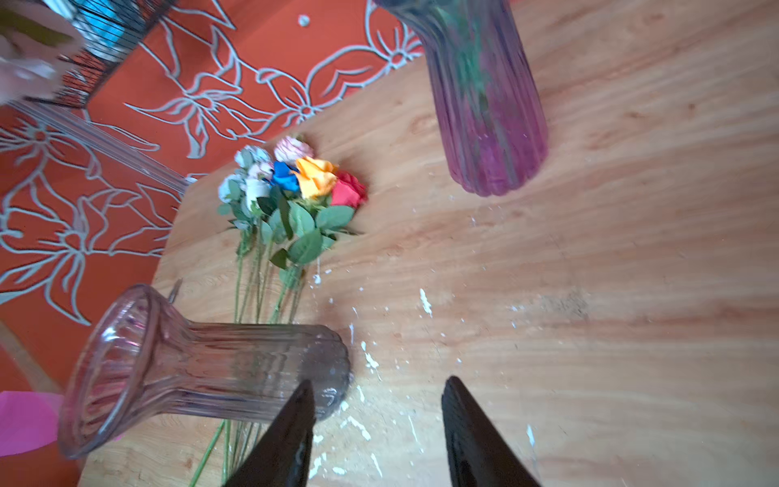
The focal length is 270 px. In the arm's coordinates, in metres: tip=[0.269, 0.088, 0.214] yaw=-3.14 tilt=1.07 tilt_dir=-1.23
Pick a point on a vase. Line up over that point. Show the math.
Vase: pixel (158, 362)
Going straight down, the gripper lands at: (493, 392)
Gap right in the image: about -0.155 m
Gap up in the image: about 0.016 m
Image right, in the arm's axes = (cos(yaw), sin(yaw)) = (cos(-3.14), sin(-3.14)) = (-1.000, -0.002)
Image up, in the arm's axes = (-sin(yaw), cos(yaw)) = (0.002, -1.000)
Move = gap right * image right + gap up * image up = -0.155 * (-1.000, -0.002) + 0.016 * (0.002, -1.000) = (0.155, -0.016) m
Target = tip + move = (0.269, 0.088) + (0.155, -0.016) = (0.424, 0.072) m
Distance to move = sqrt(0.155^2 + (-0.016)^2) = 0.156 m
Lined up before moving (within 0.02 m)? 0.156 >= 0.02, so no
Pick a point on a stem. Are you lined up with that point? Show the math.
Stem: pixel (220, 428)
Going straight down, the gripper lands at: (493, 392)
Gap right in the image: about -0.383 m
Gap up in the image: about -0.038 m
Image right, in the arm's axes = (cos(yaw), sin(yaw)) = (cos(-3.14), sin(-3.14)) = (-1.000, -0.002)
Image up, in the arm's axes = (-sin(yaw), cos(yaw)) = (0.002, -1.000)
Move = gap right * image right + gap up * image up = -0.383 * (-1.000, -0.002) + (-0.038) * (0.002, -1.000) = (0.383, 0.039) m
Target = tip + move = (0.269, 0.088) + (0.383, 0.039) = (0.652, 0.127) m
Distance to move = sqrt(0.383^2 + 0.039^2) = 0.385 m
Lined up (within 0.02 m)? 0.385 >= 0.02, so no
